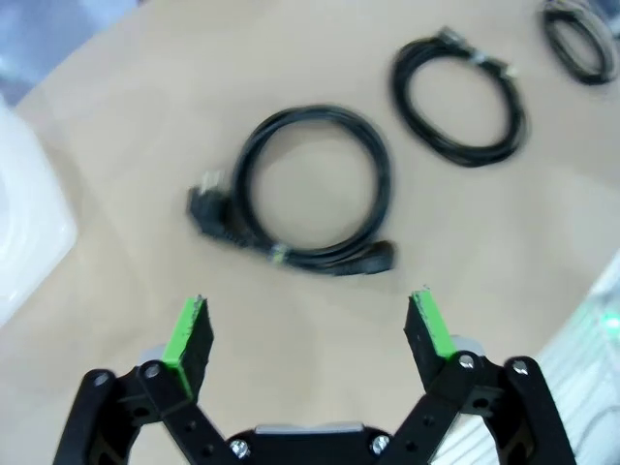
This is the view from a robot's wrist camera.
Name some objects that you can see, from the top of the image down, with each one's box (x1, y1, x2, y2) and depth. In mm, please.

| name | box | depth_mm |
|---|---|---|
| coiled black power cable | [391, 28, 527, 168] | 314 |
| white plastic container | [0, 97, 77, 326] | 288 |
| coiled black power cable | [188, 106, 394, 275] | 299 |

